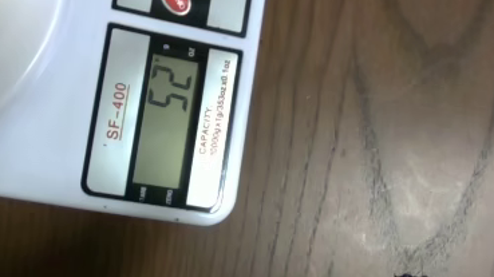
camera range to the scale: 16.7 centimeters
the display est. width: 1.9 centimeters
the display length: 5.1 centimeters
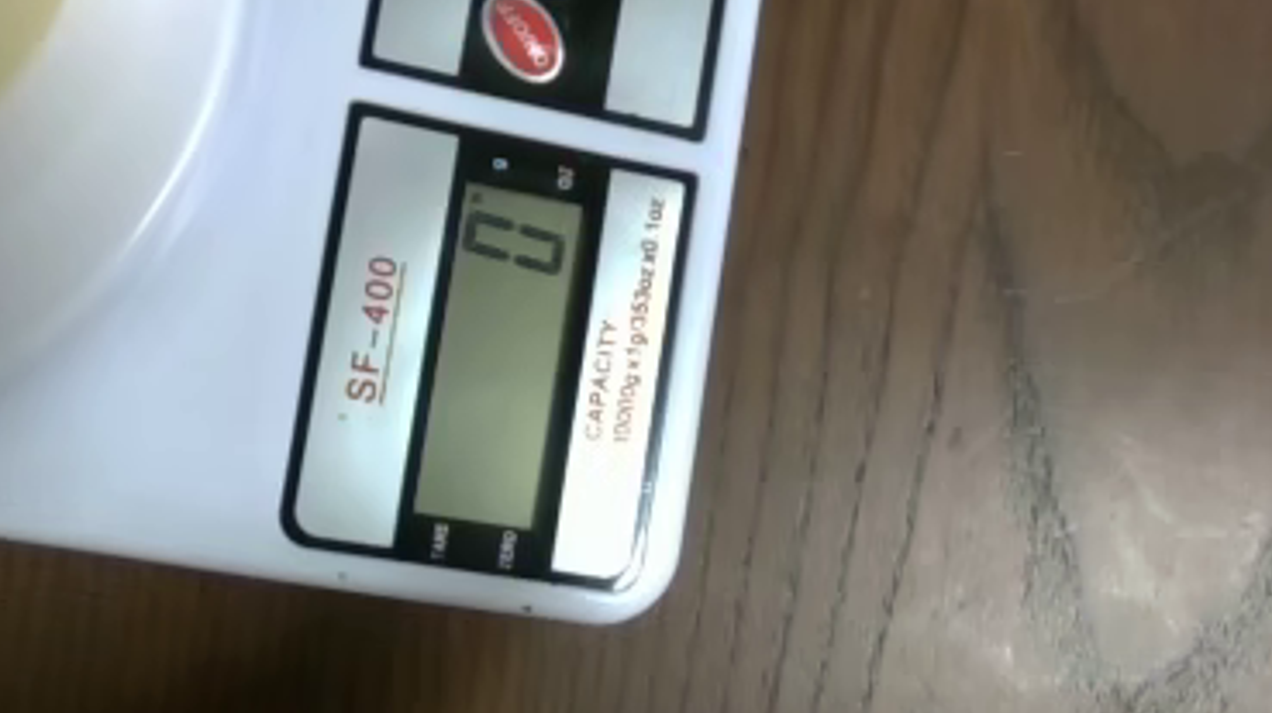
camera range to the display: 17.5 centimeters
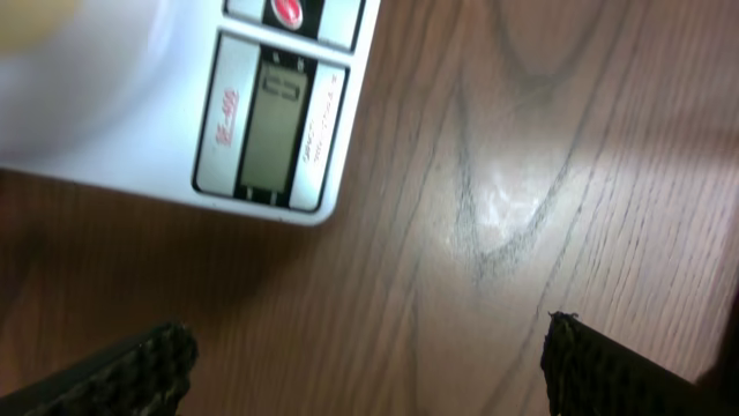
camera range to the display @ (278, 111): 16.2 centimeters
